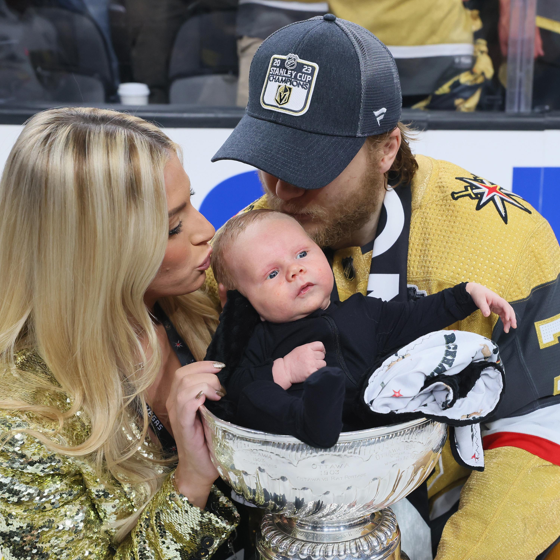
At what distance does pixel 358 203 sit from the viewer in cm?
149

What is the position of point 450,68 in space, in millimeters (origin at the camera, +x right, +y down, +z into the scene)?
(732, -908, 2535)

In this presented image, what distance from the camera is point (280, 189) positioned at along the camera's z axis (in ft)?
4.93

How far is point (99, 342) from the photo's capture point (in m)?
1.27

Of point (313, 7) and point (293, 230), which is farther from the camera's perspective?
point (313, 7)

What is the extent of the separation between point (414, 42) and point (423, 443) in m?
1.97

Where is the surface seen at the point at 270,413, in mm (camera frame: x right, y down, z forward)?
(-16, 213, 941)

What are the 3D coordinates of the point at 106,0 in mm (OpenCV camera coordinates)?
(-750, -1203, 2542)

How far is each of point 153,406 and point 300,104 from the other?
799 millimetres

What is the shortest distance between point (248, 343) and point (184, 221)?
0.31 m

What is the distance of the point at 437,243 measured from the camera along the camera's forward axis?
141cm

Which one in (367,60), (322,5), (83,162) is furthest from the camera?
(322,5)

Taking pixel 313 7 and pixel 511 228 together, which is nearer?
pixel 511 228

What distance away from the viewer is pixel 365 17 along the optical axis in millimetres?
2408

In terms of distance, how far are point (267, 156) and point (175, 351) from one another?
1.75ft

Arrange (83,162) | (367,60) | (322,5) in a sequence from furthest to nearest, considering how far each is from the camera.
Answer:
(322,5) → (367,60) → (83,162)

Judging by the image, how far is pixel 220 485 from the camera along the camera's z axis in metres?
1.33

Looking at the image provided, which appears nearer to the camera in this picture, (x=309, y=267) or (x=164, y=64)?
(x=309, y=267)

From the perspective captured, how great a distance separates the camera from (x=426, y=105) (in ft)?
8.59

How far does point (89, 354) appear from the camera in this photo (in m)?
1.26

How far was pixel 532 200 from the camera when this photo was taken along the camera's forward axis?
2.65m

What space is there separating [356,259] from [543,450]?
0.63 meters

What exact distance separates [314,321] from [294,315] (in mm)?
48
